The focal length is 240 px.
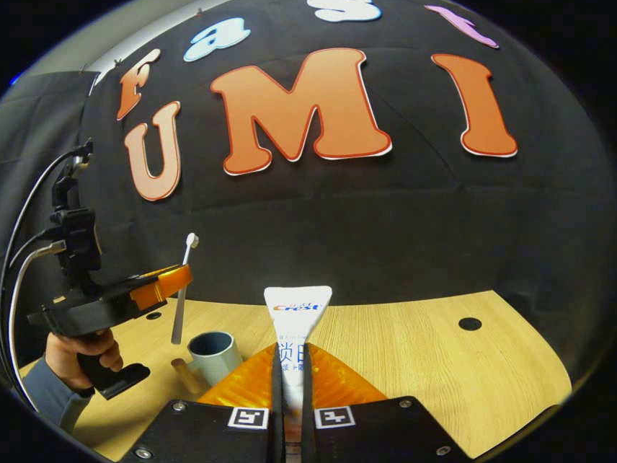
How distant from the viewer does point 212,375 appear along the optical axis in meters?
0.24

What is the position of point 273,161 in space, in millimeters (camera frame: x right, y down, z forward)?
(-71, -170, 465)

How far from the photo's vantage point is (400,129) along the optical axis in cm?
38.0

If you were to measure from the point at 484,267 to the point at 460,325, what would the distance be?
17.4cm

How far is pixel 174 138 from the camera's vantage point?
1.642 ft

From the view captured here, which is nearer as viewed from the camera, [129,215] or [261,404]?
[261,404]

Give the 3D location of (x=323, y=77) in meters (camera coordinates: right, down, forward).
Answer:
(0.041, -0.364, 0.377)

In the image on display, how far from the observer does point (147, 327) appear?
0.45 m

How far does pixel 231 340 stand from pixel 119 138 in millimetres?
842

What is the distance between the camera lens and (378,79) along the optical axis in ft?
1.16

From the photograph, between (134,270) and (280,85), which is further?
(134,270)

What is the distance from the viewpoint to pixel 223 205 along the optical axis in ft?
1.73

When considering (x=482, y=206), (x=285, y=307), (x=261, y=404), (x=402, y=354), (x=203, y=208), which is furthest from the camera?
(x=203, y=208)

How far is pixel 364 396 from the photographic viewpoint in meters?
0.07

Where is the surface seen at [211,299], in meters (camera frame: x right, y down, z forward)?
(-0.292, 0.233, 0.626)

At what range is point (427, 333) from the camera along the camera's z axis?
14.14 inches

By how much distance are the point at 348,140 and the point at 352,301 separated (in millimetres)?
406

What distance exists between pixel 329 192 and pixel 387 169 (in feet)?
0.43

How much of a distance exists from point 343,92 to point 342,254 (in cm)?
38.8

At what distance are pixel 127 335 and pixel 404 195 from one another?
2.479 ft

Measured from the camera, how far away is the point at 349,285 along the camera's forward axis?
51.4 cm

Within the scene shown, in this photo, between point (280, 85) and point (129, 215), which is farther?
point (129, 215)

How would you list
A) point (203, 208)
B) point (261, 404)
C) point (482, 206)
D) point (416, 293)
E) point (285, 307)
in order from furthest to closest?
point (203, 208)
point (416, 293)
point (482, 206)
point (285, 307)
point (261, 404)
